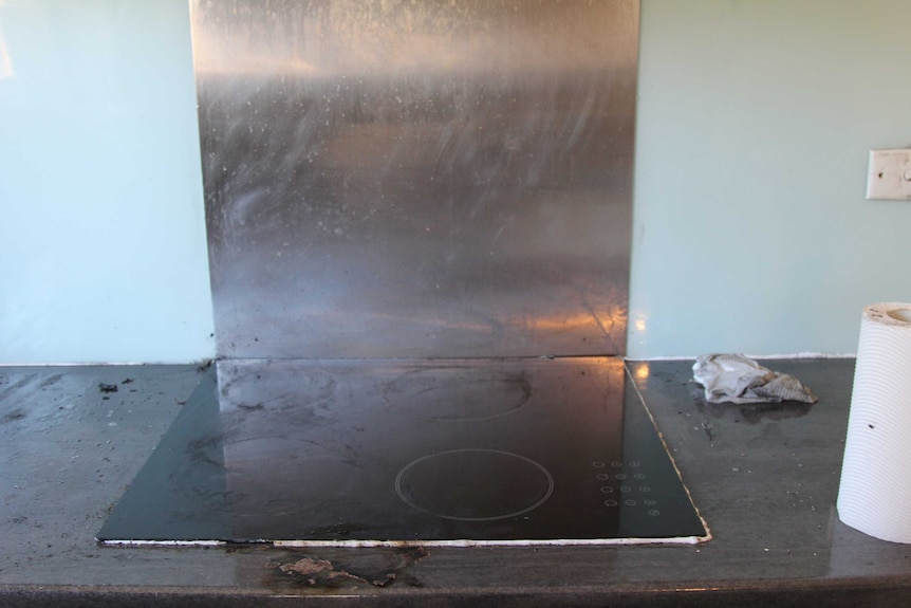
Looking at this photo, is the spot at (706, 59) or the black glass cooktop seen at (411, 459) farther from where the picture was taken?
Answer: My answer is the spot at (706, 59).
What's the depth of the crumpled cloth seen at (745, 381) in this frame in meters?
Answer: About 1.23 metres from the camera.
The spot at (829, 136) — depth in meters?
Answer: Around 1.30 metres.
Find the depth of the spot at (468, 299). [meters]
Answer: Roughly 1.35 metres from the viewpoint.
